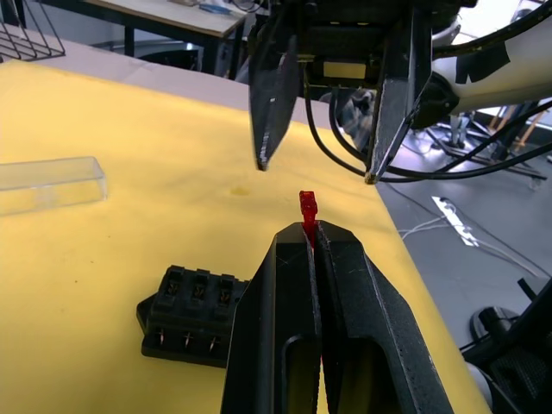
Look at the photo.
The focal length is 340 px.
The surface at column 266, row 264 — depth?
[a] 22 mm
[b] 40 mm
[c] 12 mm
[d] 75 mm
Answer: d
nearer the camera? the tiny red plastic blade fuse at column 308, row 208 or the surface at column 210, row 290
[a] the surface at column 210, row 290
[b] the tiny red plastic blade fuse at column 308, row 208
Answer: b
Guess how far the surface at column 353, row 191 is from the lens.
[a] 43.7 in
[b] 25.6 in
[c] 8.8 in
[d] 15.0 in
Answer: d
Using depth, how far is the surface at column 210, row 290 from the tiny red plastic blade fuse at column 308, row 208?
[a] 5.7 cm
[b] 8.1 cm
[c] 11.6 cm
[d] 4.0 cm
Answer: c
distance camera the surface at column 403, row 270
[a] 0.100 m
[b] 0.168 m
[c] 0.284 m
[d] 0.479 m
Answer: c
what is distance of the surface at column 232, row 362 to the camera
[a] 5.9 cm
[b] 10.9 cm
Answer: a
